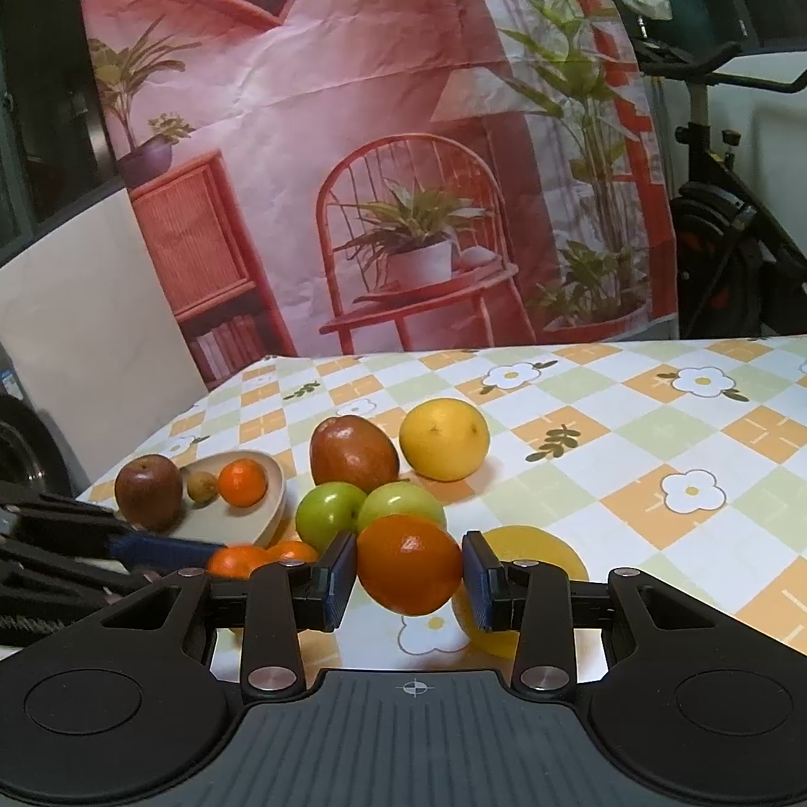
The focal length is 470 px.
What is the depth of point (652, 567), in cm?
20.3
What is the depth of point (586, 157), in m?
0.911
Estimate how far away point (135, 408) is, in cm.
119.0
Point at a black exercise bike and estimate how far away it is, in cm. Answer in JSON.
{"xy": [746, 275], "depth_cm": 92.5}
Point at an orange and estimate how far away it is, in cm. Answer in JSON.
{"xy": [408, 559], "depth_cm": 14.0}
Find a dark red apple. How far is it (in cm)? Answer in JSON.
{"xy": [149, 483], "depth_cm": 33.3}
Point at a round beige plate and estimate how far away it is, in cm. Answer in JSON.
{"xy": [218, 522], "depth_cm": 34.3}
